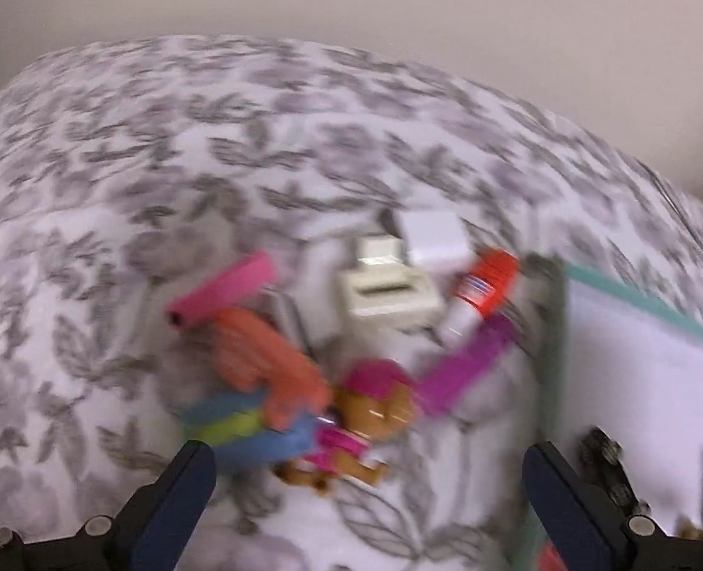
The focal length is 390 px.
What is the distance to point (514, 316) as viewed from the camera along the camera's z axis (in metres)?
0.239

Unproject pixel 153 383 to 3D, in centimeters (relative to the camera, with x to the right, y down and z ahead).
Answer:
(-11.6, 5.4, 19.9)

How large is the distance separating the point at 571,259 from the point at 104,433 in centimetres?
34.7

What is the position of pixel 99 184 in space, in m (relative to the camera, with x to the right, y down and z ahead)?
(-0.218, -0.096, 0.279)

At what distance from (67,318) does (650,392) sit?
0.421 m

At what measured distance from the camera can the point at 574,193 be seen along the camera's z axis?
311mm

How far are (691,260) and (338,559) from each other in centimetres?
43.2

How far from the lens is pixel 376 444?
19.2 centimetres

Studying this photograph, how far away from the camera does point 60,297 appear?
0.222m

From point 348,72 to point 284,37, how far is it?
5.29 inches

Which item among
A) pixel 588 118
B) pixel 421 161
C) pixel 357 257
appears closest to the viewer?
pixel 357 257

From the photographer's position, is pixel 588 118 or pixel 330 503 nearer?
pixel 330 503

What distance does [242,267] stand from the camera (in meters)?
0.192

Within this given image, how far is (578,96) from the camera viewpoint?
1.199 ft

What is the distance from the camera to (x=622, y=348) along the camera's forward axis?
0.757 ft

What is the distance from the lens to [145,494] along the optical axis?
0.242 ft

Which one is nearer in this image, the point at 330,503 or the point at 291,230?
the point at 330,503
